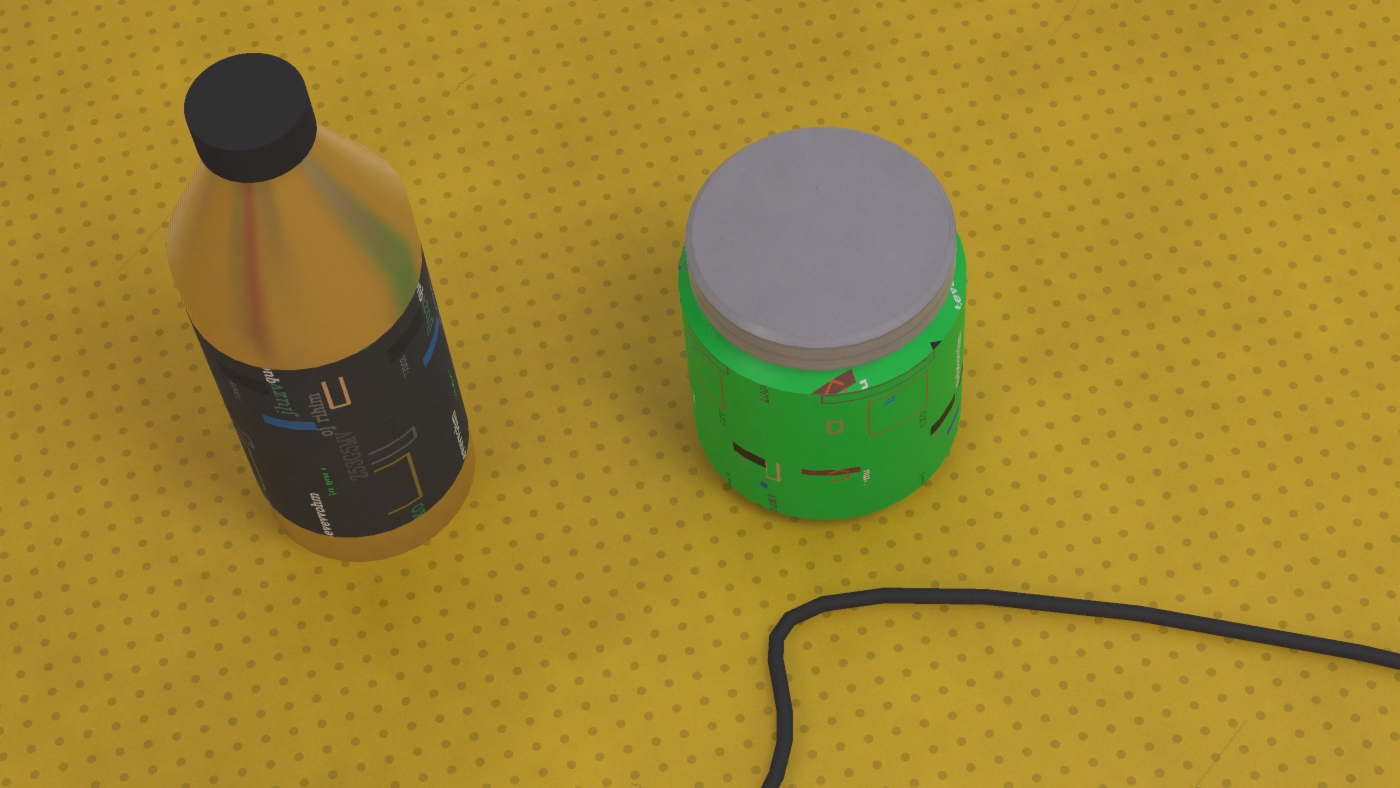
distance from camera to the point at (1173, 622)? The camera is separated from the point at (1173, 622) by 725 mm.
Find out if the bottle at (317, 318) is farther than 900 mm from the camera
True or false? false
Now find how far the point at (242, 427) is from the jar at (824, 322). A straight line from the jar at (824, 322) to the point at (242, 427) would be 164 mm long.
